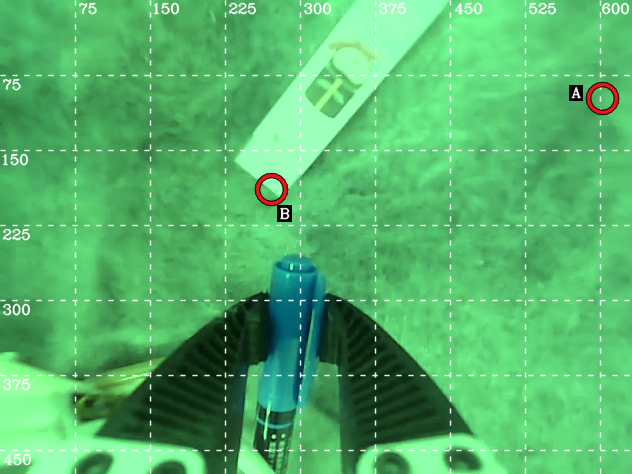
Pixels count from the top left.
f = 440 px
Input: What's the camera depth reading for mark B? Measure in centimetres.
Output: 13.3
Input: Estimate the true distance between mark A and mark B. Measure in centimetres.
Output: 9.6
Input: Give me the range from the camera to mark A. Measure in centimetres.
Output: 12.2
